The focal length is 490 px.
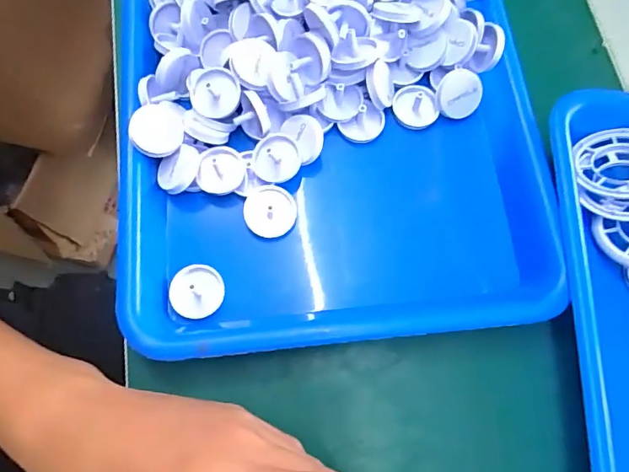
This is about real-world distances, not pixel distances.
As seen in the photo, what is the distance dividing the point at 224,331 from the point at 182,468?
7.8cm

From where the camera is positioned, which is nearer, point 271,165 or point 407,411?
point 407,411

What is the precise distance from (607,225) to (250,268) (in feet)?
0.711

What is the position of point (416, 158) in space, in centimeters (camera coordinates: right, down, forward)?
(6.8, -5.2, 32.8)

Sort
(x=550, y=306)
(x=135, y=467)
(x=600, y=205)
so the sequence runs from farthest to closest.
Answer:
(x=600, y=205)
(x=550, y=306)
(x=135, y=467)

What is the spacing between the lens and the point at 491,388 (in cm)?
27.8

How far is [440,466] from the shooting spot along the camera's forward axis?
264mm

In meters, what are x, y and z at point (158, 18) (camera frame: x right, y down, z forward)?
(-0.105, -0.146, 0.328)

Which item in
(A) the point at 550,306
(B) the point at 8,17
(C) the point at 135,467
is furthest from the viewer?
(B) the point at 8,17

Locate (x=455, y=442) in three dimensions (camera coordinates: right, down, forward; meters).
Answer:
(0.078, 0.113, 0.269)

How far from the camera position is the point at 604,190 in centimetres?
29.5

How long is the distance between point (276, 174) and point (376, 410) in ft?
0.500

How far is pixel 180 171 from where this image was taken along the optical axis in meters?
0.295

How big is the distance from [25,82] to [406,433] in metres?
0.579

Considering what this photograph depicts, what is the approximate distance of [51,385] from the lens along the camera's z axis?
0.232m

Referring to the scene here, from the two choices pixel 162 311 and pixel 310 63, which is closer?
pixel 162 311

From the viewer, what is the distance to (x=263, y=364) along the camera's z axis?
281mm

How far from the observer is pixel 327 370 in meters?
0.281

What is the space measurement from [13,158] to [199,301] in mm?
759

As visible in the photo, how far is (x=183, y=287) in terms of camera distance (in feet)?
0.937

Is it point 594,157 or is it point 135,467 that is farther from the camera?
point 594,157

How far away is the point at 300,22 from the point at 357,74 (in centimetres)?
5.5

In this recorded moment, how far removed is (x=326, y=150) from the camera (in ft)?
1.069
